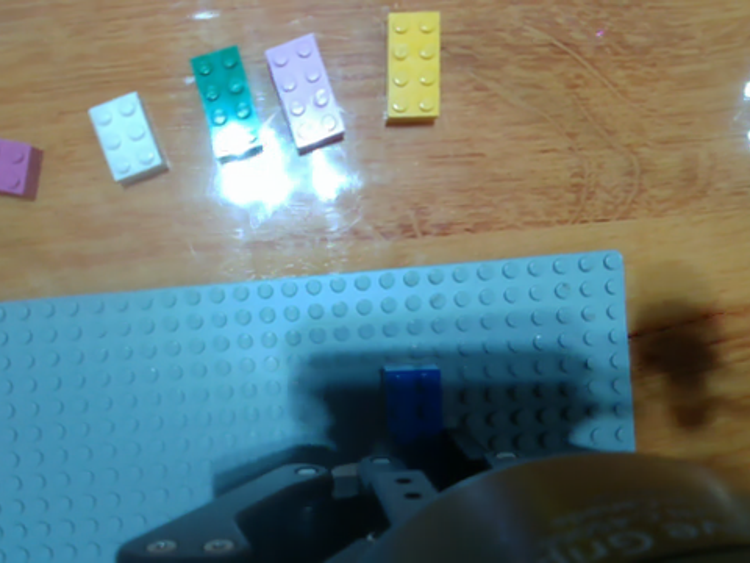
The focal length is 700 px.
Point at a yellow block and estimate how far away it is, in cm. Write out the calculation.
Location: (414, 25)
Opposite edges: (388, 66), (439, 66)
Size in pixels = 439 − 388 = 51 px
True size ≈ 1.6 cm
Distance = focal length × true size ÷ size in pixels = 700 × 1.6 ÷ 51 = 22.0 cm
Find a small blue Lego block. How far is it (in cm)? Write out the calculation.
Location: (414, 393)
Opposite edges: (410, 367), (417, 437)
Size in pixels = √((417 − 410)² + (437 − 367)²) = 70 px
True size ≈ 2.2 cm
Distance = focal length × true size ÷ size in pixels = 700 × 2.2 ÷ 70 = 22.0 cm
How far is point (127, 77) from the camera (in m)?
0.235
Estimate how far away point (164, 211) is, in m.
0.236
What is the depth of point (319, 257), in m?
0.235
